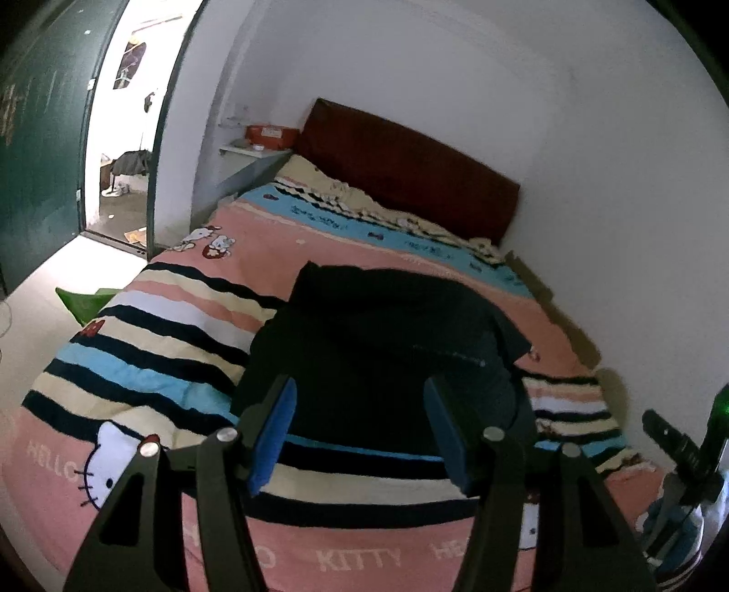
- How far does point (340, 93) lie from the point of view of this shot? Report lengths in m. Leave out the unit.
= 1.35
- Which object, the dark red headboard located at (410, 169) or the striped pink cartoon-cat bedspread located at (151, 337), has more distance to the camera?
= dark red headboard
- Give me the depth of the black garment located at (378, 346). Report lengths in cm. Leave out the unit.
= 38
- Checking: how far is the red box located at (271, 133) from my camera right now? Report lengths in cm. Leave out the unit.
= 127
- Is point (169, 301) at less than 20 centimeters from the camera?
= No.
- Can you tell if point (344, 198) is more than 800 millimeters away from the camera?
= Yes.
